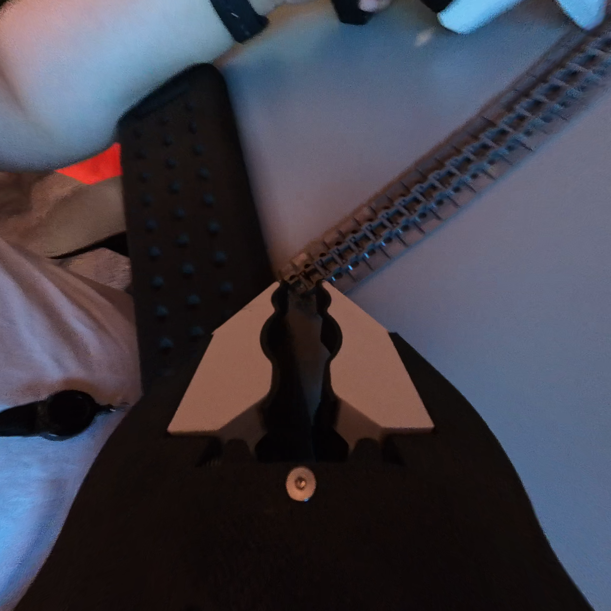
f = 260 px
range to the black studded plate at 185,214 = 0.174m
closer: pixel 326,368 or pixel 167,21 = pixel 326,368
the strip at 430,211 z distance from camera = 0.153m
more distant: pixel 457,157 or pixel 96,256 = pixel 96,256
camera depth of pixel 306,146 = 0.185m
